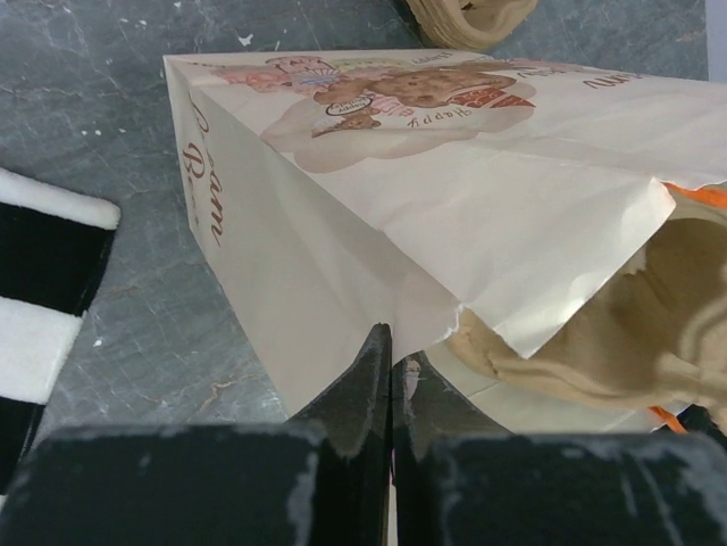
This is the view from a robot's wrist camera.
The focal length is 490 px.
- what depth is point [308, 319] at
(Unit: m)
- 0.185 m
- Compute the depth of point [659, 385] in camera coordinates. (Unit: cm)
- 18.6 cm
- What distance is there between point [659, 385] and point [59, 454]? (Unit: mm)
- 208 mm
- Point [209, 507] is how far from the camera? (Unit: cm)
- 3.1 cm
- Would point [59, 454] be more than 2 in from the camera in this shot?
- No
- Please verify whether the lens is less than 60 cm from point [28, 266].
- Yes
